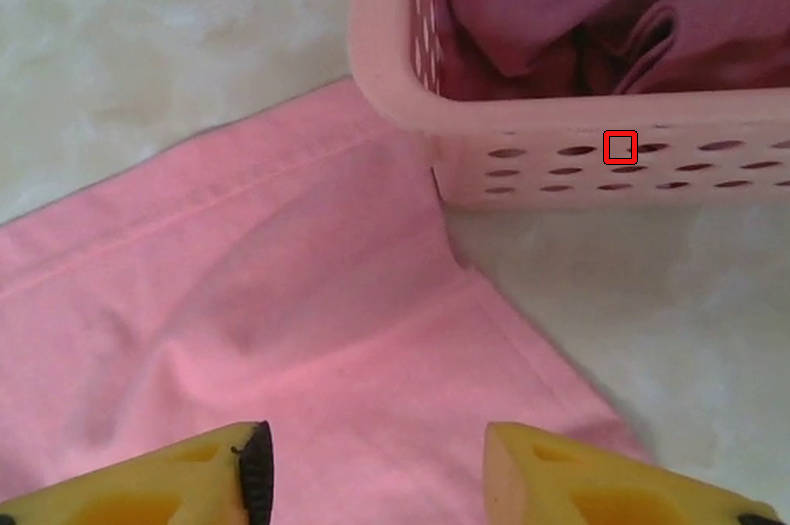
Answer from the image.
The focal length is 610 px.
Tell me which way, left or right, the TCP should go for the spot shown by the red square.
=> right
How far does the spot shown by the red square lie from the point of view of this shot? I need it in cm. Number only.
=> 12.7
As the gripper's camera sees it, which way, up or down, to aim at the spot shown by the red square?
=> up
